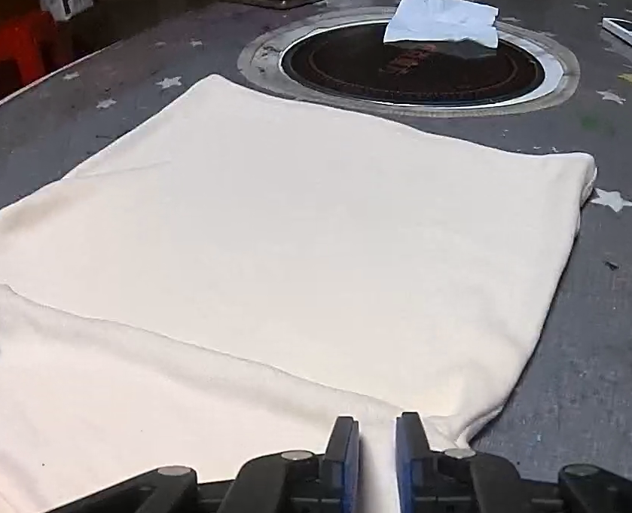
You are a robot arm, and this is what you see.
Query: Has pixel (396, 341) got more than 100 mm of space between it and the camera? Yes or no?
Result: Yes
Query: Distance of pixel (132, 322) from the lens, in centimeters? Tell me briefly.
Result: Along the camera's viewing axis, pixel (132, 322) is 22.5 cm out.
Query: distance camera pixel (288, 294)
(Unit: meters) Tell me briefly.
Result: Relative to the camera, pixel (288, 294) sits at a depth of 0.232 m.
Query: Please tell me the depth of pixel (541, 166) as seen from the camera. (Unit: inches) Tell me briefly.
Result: Relative to the camera, pixel (541, 166) sits at a depth of 11.4 in.
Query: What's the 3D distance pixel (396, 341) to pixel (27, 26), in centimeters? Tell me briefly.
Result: Measured point to point, pixel (396, 341) and pixel (27, 26) are 199.1 cm apart.
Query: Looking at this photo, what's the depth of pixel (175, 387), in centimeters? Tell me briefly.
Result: Pixel (175, 387) is at a depth of 18.9 cm.
